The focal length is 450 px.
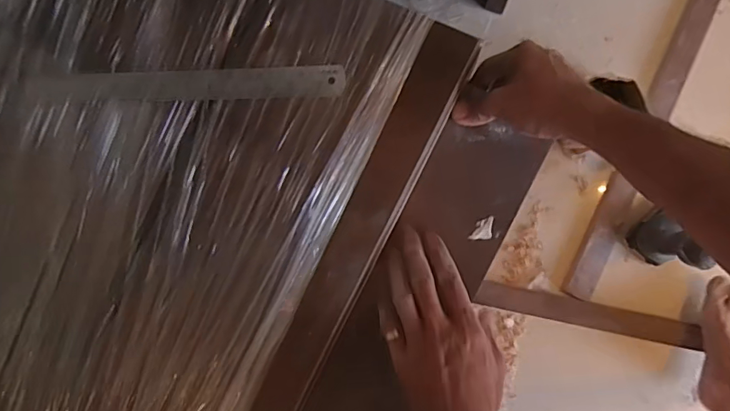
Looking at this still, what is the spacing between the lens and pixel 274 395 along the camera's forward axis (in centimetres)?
42.1

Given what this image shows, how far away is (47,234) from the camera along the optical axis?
44.5cm

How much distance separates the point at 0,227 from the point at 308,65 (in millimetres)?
349

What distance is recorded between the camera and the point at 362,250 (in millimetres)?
412

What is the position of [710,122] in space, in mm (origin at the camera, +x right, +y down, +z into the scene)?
(653, -158, 876)

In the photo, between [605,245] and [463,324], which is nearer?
[463,324]

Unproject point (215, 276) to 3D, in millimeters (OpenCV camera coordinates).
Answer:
(-142, 66, 426)

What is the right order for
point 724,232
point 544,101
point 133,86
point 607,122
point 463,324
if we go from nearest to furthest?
1. point 724,232
2. point 607,122
3. point 544,101
4. point 463,324
5. point 133,86

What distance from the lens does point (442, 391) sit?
38.5cm

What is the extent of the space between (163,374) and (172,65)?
297 mm

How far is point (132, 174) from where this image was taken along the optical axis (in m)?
0.437

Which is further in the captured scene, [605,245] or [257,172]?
[605,245]

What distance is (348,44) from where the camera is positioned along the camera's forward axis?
412 millimetres

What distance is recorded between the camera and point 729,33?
34.71 inches

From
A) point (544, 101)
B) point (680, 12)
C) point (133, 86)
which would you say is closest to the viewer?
point (544, 101)

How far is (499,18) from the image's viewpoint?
0.947 meters

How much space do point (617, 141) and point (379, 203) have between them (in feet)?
0.624

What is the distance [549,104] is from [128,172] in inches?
15.18

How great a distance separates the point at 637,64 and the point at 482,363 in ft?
2.592

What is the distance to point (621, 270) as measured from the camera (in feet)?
2.968

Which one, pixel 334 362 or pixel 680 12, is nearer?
pixel 334 362

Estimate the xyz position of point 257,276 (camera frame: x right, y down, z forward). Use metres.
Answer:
(-0.100, 0.065, 0.420)

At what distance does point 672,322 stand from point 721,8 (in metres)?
0.608
